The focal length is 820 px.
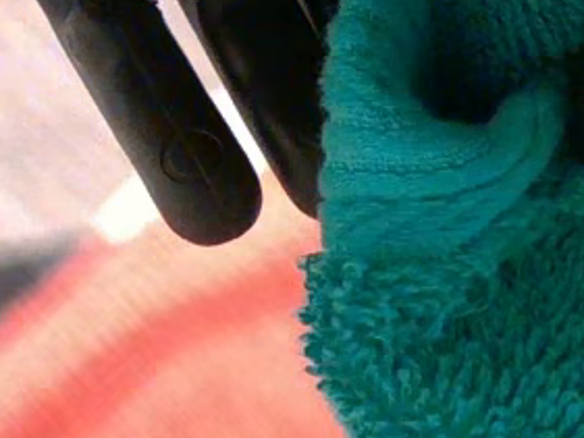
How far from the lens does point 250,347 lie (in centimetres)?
25.5

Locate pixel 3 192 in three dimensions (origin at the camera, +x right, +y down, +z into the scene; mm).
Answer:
(-219, -21, 669)

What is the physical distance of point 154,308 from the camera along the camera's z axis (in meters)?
0.28

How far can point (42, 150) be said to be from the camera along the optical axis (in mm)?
666

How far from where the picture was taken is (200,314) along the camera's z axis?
0.27m

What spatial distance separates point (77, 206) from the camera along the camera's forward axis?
69.3 cm

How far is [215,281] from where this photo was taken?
28.2cm

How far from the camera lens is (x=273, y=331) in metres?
0.26

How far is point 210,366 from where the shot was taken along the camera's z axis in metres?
0.26

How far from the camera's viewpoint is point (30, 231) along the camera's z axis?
689 millimetres
